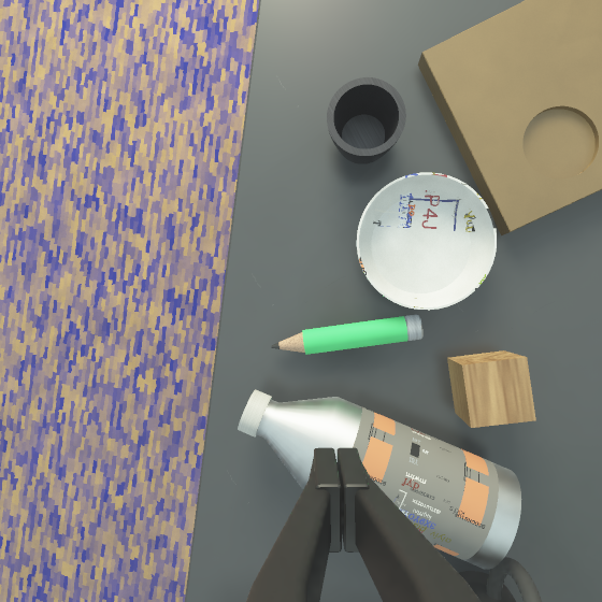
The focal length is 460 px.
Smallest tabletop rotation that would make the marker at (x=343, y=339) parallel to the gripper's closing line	8°
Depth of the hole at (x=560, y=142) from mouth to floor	0.5 centimetres
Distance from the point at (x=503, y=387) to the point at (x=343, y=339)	11.1 centimetres
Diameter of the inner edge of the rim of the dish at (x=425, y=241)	9.3 centimetres
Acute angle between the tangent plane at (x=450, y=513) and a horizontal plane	2°
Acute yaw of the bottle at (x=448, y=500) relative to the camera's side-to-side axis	22°
